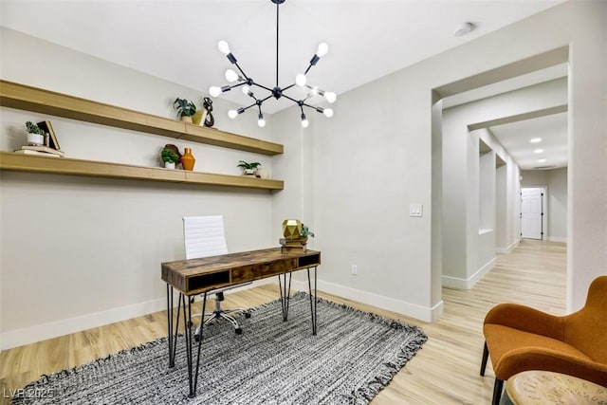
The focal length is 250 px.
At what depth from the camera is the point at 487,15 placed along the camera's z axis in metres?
2.01

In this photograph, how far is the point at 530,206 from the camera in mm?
9594

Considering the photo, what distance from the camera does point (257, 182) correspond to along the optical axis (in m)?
3.61

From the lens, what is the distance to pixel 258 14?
6.63 feet

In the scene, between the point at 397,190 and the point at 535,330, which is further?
the point at 397,190

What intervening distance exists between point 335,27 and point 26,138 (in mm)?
2886

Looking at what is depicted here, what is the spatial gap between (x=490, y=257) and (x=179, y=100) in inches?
237

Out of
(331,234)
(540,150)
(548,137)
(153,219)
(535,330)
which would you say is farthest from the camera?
(540,150)

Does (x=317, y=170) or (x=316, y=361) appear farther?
(x=317, y=170)

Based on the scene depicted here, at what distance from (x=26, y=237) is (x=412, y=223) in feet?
12.0

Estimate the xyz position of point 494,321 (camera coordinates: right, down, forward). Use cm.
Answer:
(124, 77, 162)

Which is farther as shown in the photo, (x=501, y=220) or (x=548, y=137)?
(x=501, y=220)

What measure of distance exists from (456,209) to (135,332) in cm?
429

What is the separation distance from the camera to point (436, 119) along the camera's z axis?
2762 mm

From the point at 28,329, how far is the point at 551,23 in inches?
195

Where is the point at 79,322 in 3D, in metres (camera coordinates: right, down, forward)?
(-2.15, 1.15, 2.40)

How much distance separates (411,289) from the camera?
107 inches

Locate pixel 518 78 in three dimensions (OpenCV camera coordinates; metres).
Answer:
(2.47, -1.43, 2.87)

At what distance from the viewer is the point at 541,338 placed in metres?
1.47

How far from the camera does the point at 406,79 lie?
2.77 meters

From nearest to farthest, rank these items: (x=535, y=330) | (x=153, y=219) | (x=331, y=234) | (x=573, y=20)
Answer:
(x=535, y=330), (x=573, y=20), (x=153, y=219), (x=331, y=234)

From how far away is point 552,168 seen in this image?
8.89 metres

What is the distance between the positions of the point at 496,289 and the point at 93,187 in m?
5.27
